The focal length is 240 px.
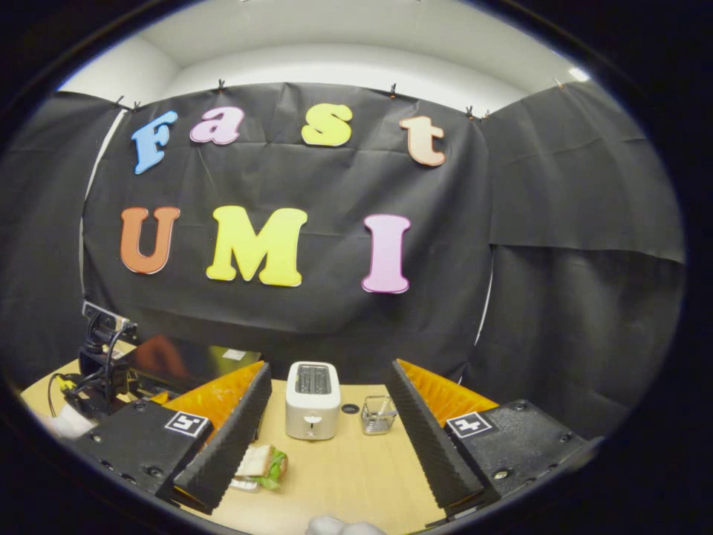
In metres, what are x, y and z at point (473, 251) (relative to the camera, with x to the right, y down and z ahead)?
(0.467, -0.073, 0.860)

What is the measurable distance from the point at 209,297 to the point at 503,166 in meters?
1.314

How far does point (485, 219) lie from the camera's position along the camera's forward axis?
86.5 centimetres

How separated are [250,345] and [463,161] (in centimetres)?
119.6

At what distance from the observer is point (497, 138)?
0.791 meters

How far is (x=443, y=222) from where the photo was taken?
0.851 meters

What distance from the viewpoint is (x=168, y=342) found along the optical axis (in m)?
0.470

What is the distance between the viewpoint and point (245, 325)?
29.45 inches

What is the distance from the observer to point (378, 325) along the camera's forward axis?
81.9cm

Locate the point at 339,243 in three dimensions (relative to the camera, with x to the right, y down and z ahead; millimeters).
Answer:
(-58, -93, 799)

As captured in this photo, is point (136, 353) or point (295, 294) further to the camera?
point (295, 294)

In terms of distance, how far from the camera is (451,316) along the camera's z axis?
0.852 meters

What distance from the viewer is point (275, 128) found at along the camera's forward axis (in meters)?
0.751

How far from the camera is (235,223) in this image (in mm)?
740

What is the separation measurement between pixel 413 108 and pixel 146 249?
53.78 inches

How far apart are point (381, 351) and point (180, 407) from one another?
0.826m

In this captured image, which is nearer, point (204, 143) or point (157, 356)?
point (157, 356)

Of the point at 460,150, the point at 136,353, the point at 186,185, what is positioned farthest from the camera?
the point at 460,150

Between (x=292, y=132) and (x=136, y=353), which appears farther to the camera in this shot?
(x=292, y=132)

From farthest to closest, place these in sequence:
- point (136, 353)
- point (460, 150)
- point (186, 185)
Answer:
1. point (460, 150)
2. point (186, 185)
3. point (136, 353)

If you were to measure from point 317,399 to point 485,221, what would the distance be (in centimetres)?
92.1

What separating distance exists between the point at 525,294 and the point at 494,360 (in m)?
0.298

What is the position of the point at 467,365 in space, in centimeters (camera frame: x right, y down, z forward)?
(48.8, 46.3, 85.1)
